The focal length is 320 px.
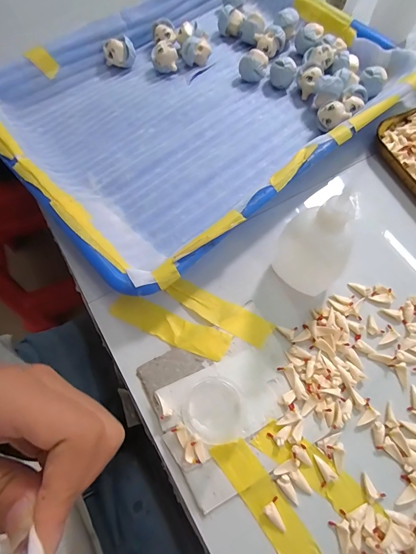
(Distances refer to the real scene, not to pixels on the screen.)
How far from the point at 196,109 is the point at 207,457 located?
280 millimetres

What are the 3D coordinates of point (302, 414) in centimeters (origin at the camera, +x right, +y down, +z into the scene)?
(5.8, 8.5, 19.3)

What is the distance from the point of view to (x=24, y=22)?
15.29 inches

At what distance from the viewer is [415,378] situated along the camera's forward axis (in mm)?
203

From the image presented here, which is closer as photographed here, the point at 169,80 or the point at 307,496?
the point at 307,496

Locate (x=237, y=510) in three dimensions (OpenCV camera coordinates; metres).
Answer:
(0.017, 0.133, 0.177)

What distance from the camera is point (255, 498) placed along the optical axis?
7.03 inches

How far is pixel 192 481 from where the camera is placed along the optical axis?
0.181 meters

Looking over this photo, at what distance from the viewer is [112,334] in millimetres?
223

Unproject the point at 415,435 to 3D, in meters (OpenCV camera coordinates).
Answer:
(0.126, 0.097, 0.188)

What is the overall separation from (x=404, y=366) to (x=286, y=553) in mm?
131

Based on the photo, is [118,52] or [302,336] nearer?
[302,336]

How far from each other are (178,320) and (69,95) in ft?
0.783

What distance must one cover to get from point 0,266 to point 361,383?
823mm

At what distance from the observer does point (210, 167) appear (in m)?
0.271

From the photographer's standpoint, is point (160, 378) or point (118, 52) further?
point (118, 52)

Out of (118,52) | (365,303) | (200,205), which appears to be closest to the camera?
(365,303)

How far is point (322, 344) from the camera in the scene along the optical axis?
0.211 m

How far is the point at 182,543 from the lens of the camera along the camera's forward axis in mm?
340

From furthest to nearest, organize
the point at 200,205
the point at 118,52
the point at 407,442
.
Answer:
the point at 118,52 → the point at 200,205 → the point at 407,442

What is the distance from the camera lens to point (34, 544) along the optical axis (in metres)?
0.110

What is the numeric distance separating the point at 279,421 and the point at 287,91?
0.948ft

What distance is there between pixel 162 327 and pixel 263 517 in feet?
0.418
